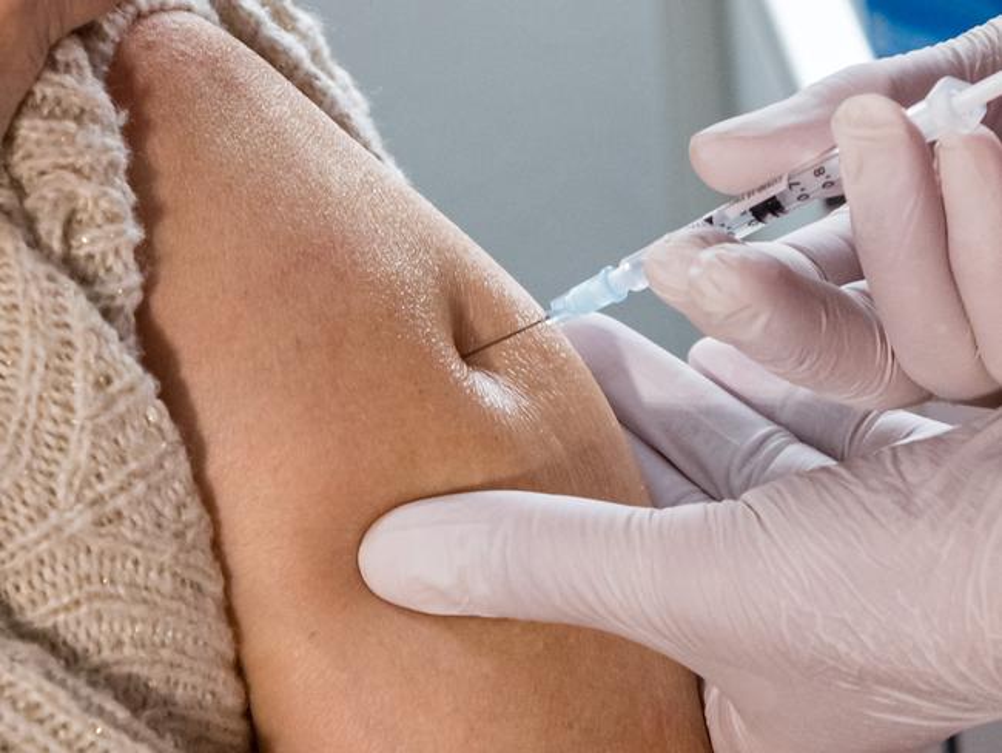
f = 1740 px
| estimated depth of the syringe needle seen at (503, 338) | 28.1 cm. |
